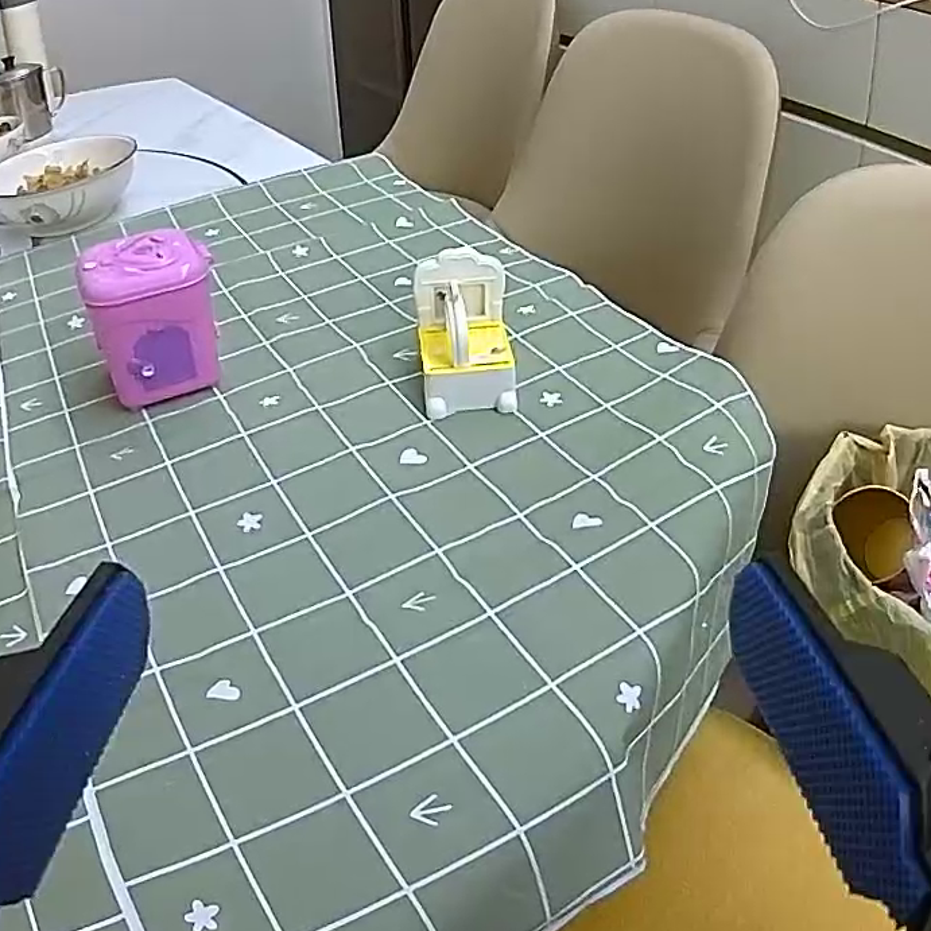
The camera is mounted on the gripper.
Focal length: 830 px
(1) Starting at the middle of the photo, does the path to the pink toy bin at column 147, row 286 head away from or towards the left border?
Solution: towards
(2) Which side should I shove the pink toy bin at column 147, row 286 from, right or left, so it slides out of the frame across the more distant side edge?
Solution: left
